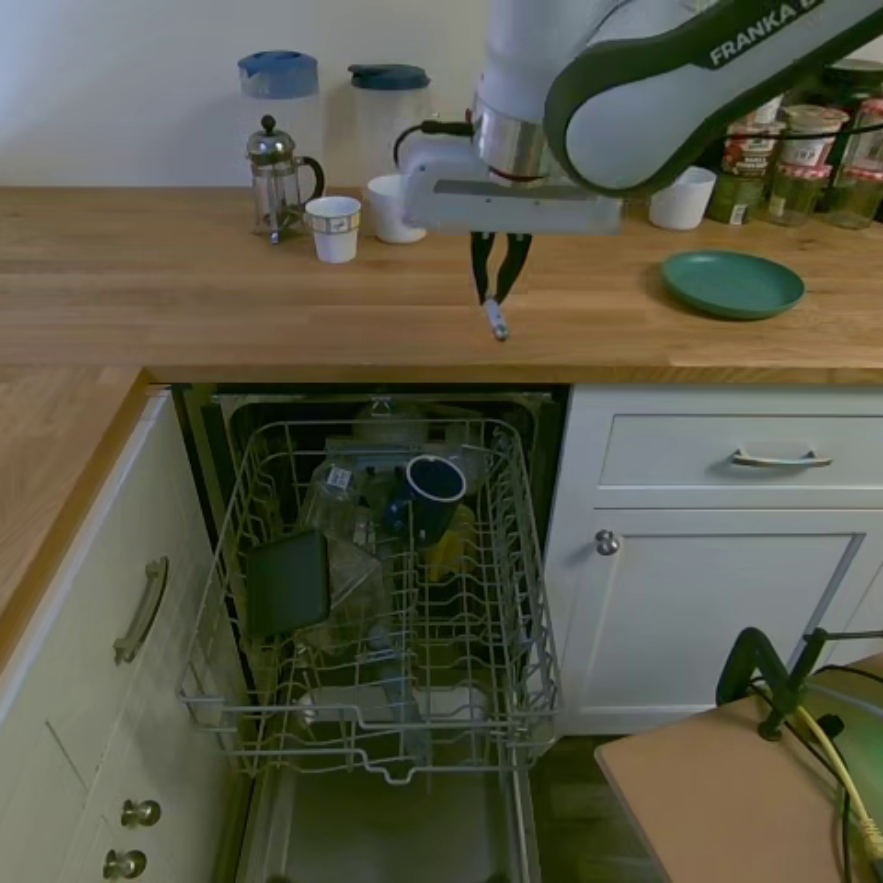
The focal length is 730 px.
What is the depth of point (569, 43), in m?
0.51
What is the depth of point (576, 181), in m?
0.49
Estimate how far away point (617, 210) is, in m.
0.65
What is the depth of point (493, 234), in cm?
68.7
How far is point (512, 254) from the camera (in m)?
0.71
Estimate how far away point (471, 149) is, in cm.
62.2
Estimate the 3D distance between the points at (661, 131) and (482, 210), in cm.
23.3
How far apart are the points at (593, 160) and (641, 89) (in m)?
0.05
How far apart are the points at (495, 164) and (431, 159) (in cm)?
5.6
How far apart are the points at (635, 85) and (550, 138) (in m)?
0.07
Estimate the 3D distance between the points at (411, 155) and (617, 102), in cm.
22.9
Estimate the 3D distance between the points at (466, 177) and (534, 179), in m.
0.06
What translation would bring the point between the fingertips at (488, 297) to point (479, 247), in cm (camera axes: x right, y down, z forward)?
-1.6, -3.4, -6.7
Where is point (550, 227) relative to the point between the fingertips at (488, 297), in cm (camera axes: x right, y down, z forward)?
4.8, -4.6, -9.5
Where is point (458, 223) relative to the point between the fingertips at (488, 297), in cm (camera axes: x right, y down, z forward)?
-3.8, -4.8, -9.9
